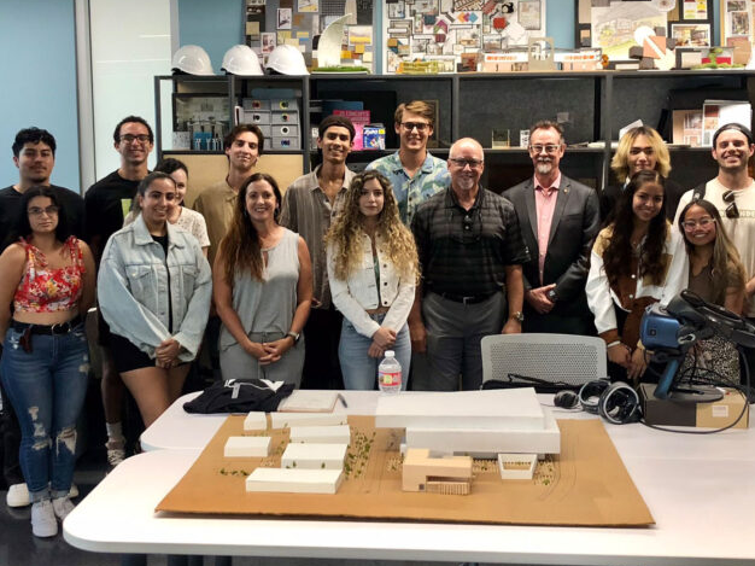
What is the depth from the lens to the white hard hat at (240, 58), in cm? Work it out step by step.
Edges: (221, 65), (262, 65)
Physical size across the view ≈ 24.9 cm
Size in pixels = 262 - 221 = 41 px
Focal length ≈ 870 px
Depth = focal length * physical size / size in pixels = 870 * 24.9 / 41 = 528.4 cm
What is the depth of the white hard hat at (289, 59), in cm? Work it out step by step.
Edges: (265, 64), (307, 64)
Physical size across the view ≈ 25.0 cm
Size in pixels = 307 - 265 = 42 px
Depth = focal length * physical size / size in pixels = 870 * 25.0 / 42 = 517.9 cm
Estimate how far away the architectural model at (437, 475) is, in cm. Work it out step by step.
Edges: (401, 469), (473, 474)
Physical size across the view ≈ 15.3 cm
Size in pixels = sqrt((473 - 401)^2 + (474 - 469)^2) = 72 px
Depth = focal length * physical size / size in pixels = 870 * 15.3 / 72 = 184.9 cm
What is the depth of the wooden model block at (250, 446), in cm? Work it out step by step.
Edges: (223, 446), (270, 447)
Physical size across the view ≈ 10.8 cm
Size in pixels = sqrt((270 - 223)^2 + (447 - 446)^2) = 47 px
Depth = focal length * physical size / size in pixels = 870 * 10.8 / 47 = 199.9 cm
